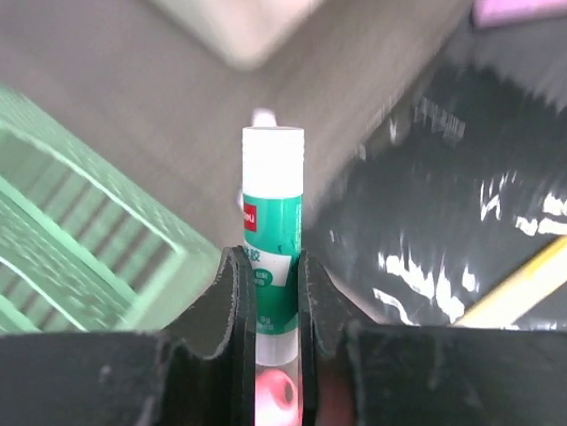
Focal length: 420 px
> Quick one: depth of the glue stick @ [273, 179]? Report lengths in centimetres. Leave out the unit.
12.5
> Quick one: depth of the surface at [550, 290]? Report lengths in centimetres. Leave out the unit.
30.1
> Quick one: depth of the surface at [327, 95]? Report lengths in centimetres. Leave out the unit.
36.6
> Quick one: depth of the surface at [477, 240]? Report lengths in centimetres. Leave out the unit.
32.7
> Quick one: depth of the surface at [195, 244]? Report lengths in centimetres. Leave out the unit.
32.5
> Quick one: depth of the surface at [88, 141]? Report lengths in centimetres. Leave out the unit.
39.2
